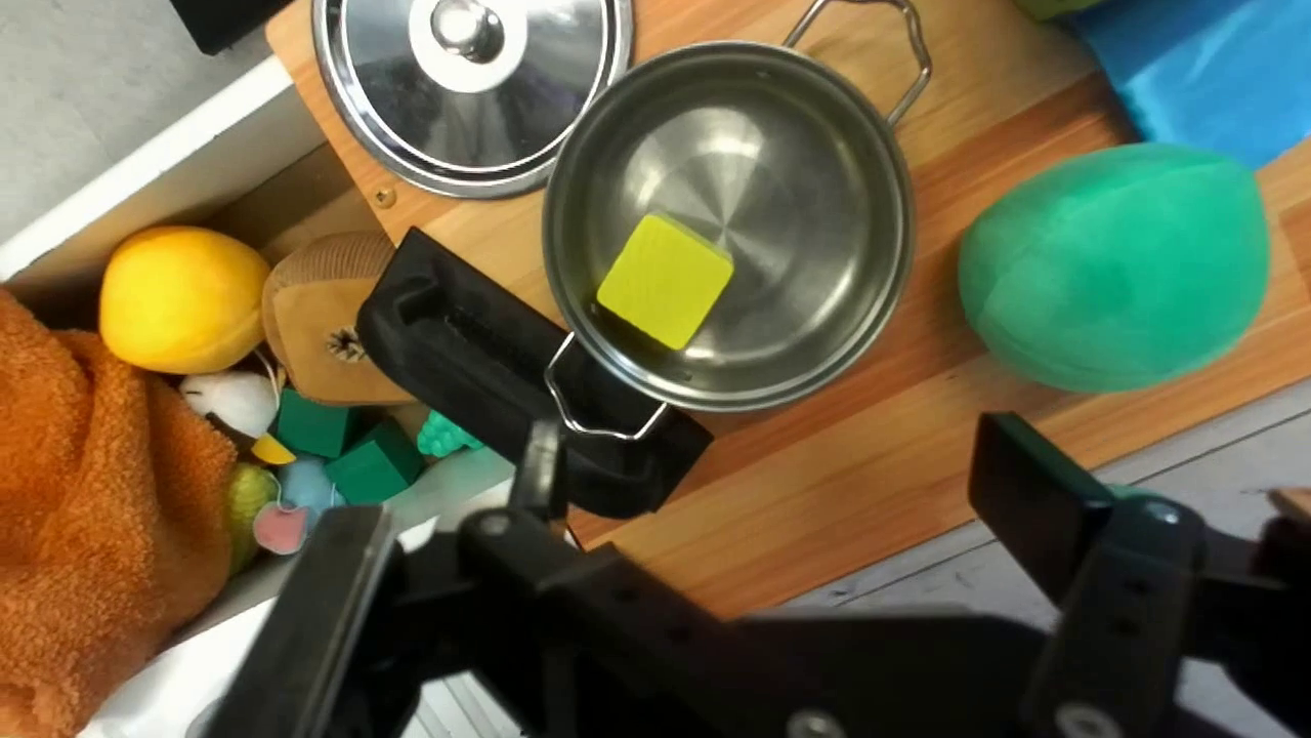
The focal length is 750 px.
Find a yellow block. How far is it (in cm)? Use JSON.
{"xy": [666, 282], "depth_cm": 22.9}
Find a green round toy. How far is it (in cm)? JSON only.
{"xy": [1116, 268], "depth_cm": 19.3}
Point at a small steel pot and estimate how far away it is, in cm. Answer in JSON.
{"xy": [809, 236], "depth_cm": 24.5}
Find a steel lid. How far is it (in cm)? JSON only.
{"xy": [522, 114], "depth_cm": 24.5}
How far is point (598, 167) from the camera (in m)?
0.235
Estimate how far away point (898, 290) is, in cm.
22.9
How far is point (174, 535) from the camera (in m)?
0.309
